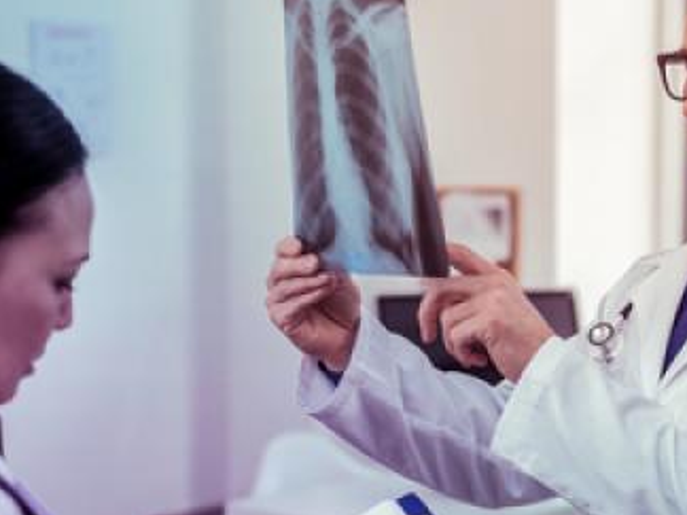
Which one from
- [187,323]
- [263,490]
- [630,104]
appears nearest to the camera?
[263,490]

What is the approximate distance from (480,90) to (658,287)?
3.17m

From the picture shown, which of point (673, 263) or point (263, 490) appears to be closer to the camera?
point (673, 263)

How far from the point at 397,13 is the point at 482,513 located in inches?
80.6

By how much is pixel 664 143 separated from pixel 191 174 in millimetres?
1628

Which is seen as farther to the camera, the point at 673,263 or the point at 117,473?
the point at 117,473

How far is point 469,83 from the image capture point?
492 centimetres

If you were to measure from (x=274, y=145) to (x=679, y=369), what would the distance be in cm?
304

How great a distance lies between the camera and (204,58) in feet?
14.5

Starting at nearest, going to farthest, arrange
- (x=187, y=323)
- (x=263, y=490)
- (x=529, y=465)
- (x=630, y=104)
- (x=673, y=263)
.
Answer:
(x=529, y=465) < (x=673, y=263) < (x=263, y=490) < (x=187, y=323) < (x=630, y=104)

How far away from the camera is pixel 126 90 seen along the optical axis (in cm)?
422

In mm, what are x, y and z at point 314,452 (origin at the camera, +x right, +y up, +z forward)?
(-67, -459, 3810)

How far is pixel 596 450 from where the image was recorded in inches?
56.4

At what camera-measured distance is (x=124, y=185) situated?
166 inches

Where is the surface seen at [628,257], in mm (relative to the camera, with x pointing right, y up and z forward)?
(918, 1, 5180)

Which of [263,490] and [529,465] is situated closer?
[529,465]

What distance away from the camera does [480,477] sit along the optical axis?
1768 millimetres

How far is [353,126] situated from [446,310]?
20 centimetres

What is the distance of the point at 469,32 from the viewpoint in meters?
4.92

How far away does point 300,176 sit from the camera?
1598 millimetres

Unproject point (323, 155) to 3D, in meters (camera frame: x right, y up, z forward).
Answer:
(-0.02, 0.10, 1.57)

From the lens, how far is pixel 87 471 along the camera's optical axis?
4.14 meters

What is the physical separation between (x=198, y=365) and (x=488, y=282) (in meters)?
2.96
